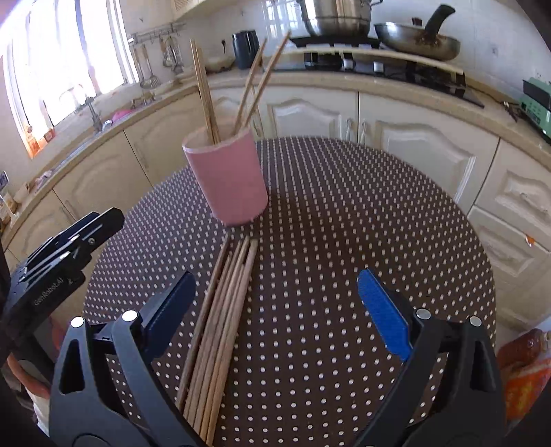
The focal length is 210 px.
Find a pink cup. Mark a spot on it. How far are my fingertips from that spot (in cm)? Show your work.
Where the fingertips would meet: at (279, 269), depth ~ 12.9 cm
Pink cup: at (226, 170), depth ~ 21.3 cm
Ahead = object depth - fingertip depth = 21.3 - 12.9 = 8.4 cm
Right of the fingertips ~ -5.3 cm
Down from the fingertips ~ -7.9 cm
Total distance = sqrt(ahead**2 + right**2 + down**2) = sqrt(8.4**2 + (-5.3)**2 + (-7.9)**2) = 12.7 cm
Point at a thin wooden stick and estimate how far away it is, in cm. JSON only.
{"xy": [205, 308], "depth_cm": 18.7}
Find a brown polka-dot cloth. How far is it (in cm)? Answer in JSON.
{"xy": [312, 370], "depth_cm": 13.6}
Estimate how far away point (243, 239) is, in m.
0.247
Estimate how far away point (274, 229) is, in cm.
25.1
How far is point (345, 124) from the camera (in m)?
0.568
